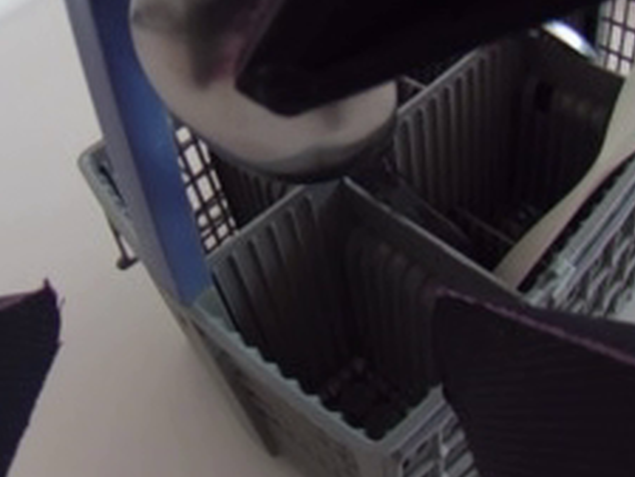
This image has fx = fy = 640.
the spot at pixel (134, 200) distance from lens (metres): 0.142
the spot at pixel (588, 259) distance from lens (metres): 0.167
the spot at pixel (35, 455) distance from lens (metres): 0.267
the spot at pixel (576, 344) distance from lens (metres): 0.070
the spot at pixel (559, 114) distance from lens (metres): 0.237
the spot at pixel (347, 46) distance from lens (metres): 0.075
